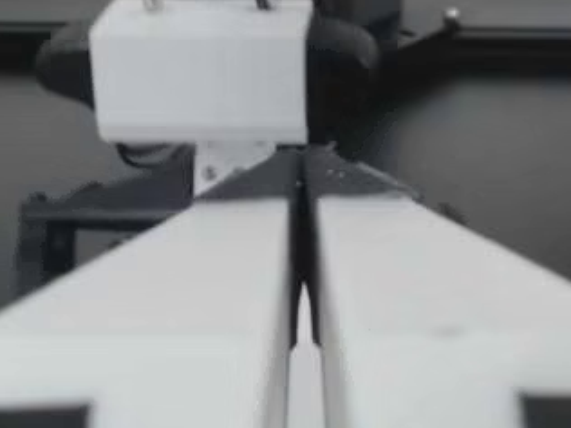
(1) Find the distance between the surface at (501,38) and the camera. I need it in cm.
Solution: 75.6 centimetres.
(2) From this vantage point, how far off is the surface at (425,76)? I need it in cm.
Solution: 74.3 centimetres.
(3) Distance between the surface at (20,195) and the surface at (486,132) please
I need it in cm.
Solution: 27.2 centimetres.
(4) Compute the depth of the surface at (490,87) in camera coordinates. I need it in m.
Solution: 0.729 metres.
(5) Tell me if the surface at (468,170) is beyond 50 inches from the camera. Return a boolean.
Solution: False
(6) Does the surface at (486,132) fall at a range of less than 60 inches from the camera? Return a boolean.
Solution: True
